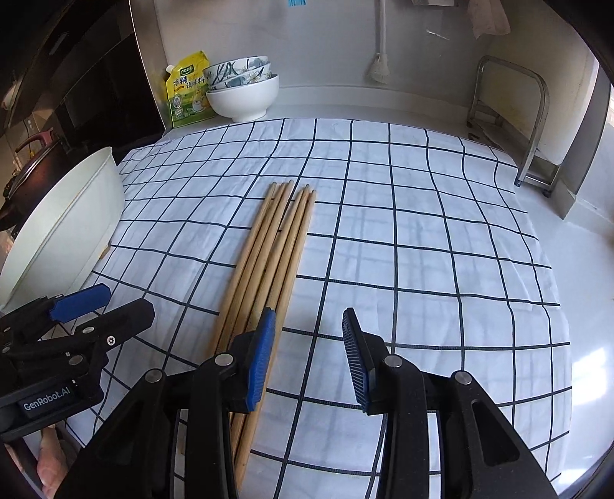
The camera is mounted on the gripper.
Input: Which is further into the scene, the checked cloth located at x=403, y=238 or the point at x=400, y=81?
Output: point at x=400, y=81
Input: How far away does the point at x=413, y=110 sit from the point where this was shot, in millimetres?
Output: 358
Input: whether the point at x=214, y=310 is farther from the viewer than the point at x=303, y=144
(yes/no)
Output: No
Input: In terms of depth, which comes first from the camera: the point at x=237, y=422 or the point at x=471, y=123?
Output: point at x=237, y=422
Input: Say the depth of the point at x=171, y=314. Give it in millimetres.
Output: 149
